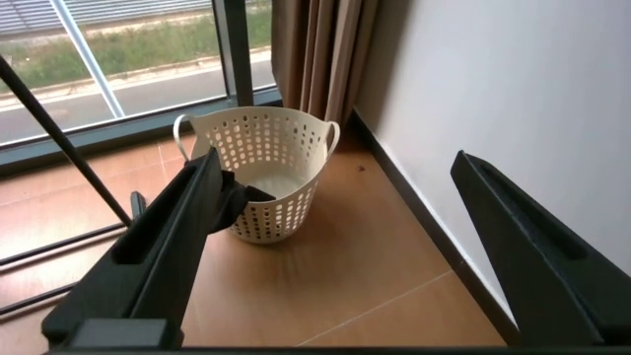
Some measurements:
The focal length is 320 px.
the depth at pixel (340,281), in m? Maybe 1.02 m.
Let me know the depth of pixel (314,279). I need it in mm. 1015 mm from the camera.
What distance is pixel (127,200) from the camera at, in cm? About 110 cm from the camera.
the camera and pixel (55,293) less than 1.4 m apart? Yes
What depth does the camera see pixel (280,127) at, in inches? Roughly 43 in.
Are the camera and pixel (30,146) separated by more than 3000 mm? No
